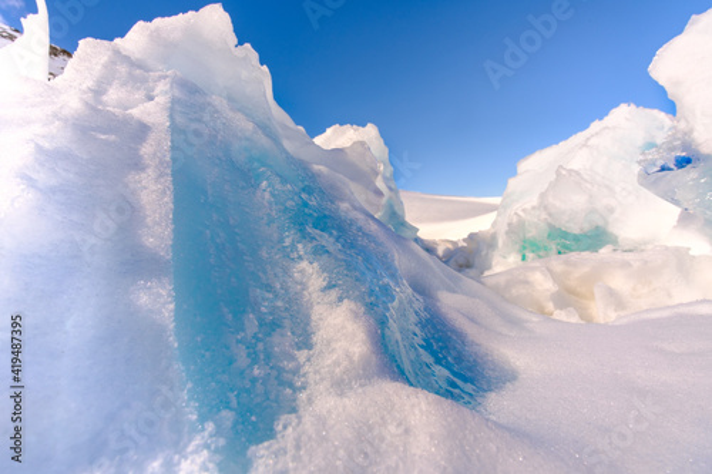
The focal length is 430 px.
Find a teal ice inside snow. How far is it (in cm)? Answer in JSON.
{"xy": [264, 296], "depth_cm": 77.3}
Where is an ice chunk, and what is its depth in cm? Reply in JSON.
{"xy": [585, 194], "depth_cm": 168.5}
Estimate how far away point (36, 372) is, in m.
0.609
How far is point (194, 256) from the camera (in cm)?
76.0
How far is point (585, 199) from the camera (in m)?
1.692
